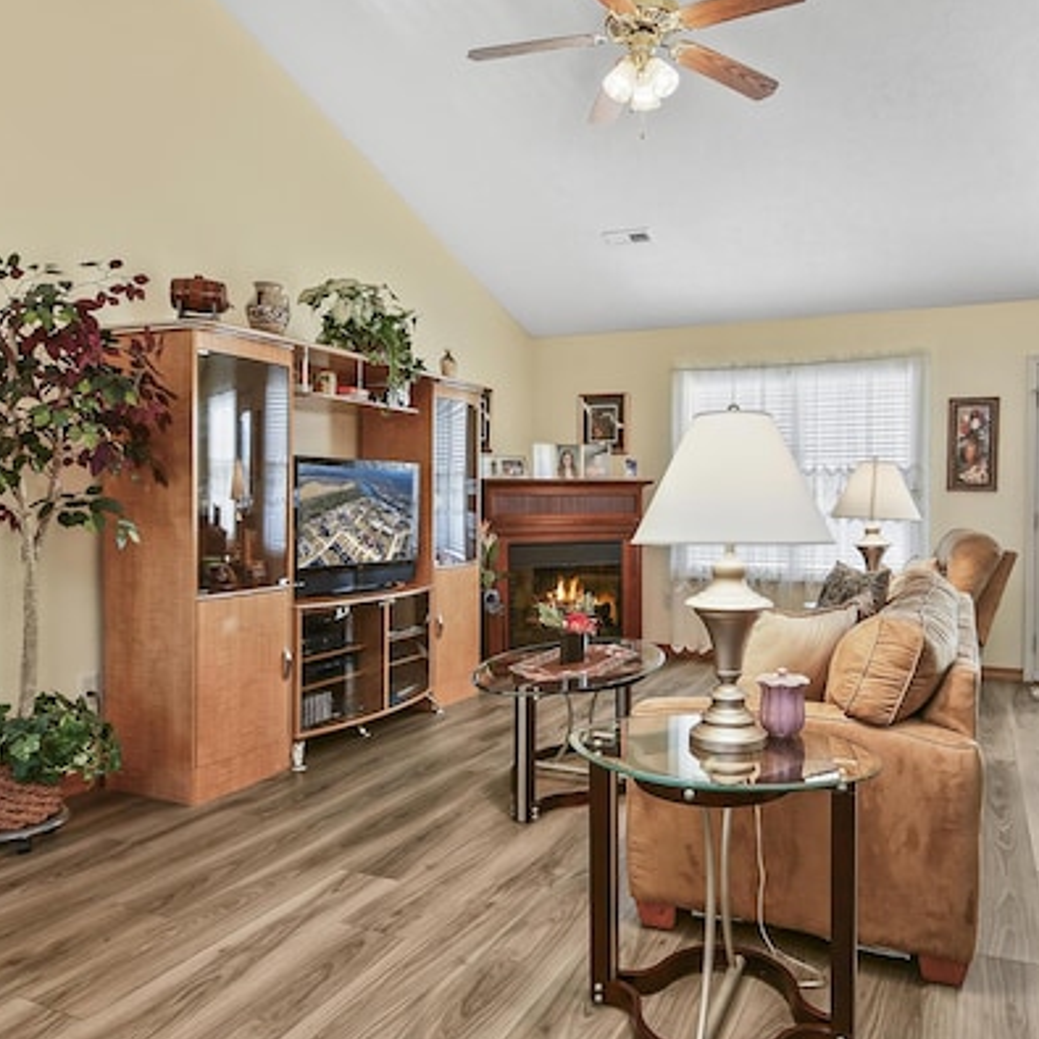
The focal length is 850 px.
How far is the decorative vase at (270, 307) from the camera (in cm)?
371.1
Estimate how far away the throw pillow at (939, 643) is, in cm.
232.6
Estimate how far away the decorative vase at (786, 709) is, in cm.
193.3
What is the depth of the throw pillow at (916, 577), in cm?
311.5
